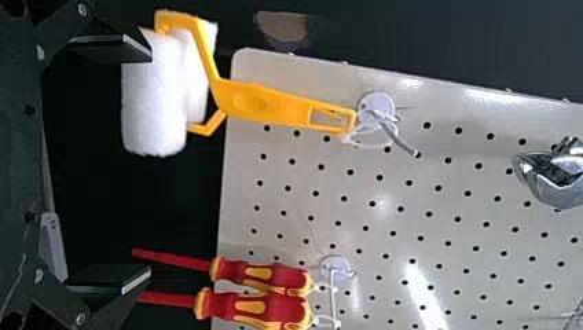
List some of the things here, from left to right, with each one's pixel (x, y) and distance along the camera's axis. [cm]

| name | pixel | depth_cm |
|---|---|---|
| red yellow screwdriver | [268, 310] | 25.2 |
| red yellow screwdriver | [281, 278] | 28.8 |
| white pegboard | [447, 238] | 30.6 |
| shiny metal tool | [554, 176] | 19.1 |

